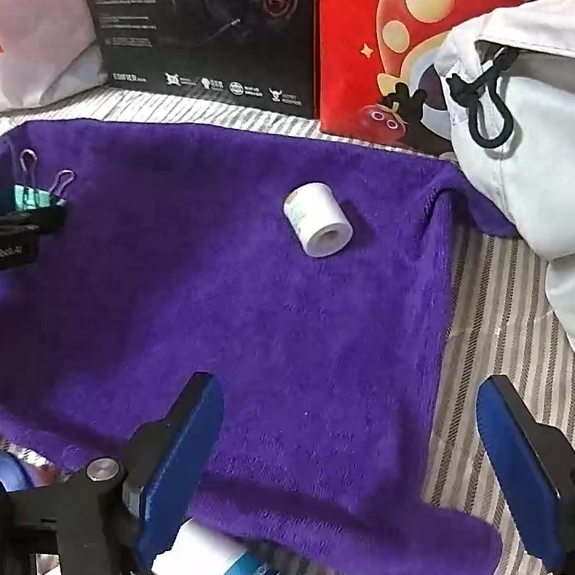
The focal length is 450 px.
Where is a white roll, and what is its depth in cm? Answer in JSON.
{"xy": [323, 231], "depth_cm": 23.5}
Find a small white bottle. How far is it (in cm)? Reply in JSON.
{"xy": [209, 569], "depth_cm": 13.5}
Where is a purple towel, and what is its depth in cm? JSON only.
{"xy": [177, 266], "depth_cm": 24.6}
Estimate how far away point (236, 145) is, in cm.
26.6
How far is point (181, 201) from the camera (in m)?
0.27
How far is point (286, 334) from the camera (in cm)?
22.5
